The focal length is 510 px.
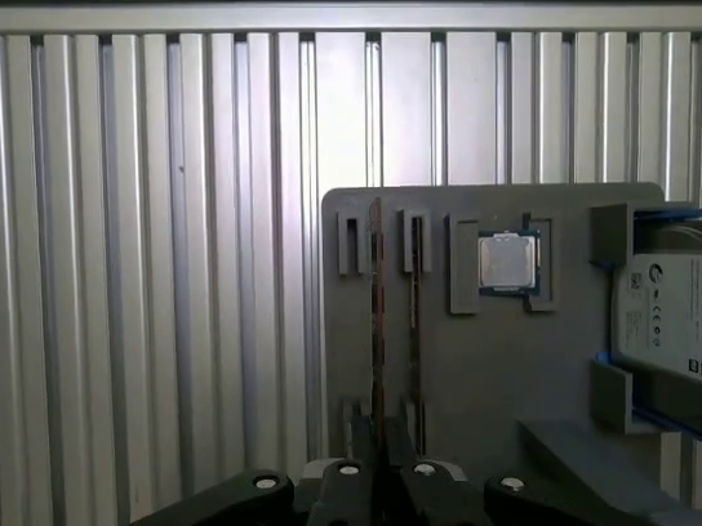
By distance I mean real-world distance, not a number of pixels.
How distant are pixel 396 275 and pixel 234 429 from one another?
0.14 m

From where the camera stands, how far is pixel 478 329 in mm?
306

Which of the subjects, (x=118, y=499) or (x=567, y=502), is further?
(x=118, y=499)

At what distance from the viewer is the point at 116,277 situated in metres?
0.30

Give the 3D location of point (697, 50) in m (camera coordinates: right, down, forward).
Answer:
(0.212, -0.130, 0.317)

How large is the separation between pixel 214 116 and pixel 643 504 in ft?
0.94

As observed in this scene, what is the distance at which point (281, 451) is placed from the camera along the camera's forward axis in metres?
0.31

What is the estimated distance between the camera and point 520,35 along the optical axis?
12.13 inches

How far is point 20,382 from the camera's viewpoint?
0.30 meters

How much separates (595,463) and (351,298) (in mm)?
152

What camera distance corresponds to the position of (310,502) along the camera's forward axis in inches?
4.16

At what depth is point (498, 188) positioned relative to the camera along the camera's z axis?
0.997 ft

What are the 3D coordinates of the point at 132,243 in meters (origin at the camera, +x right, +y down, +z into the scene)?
(-0.130, -0.012, 0.300)

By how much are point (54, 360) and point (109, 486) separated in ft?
0.28

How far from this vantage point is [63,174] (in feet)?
0.97

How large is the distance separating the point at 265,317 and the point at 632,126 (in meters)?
0.25

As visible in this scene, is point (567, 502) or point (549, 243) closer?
point (567, 502)

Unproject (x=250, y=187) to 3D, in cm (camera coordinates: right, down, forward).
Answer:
(-5.9, -4.5, 30.3)

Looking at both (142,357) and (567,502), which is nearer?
(567,502)

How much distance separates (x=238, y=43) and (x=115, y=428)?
9.59 inches

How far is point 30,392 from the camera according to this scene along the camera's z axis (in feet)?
0.98
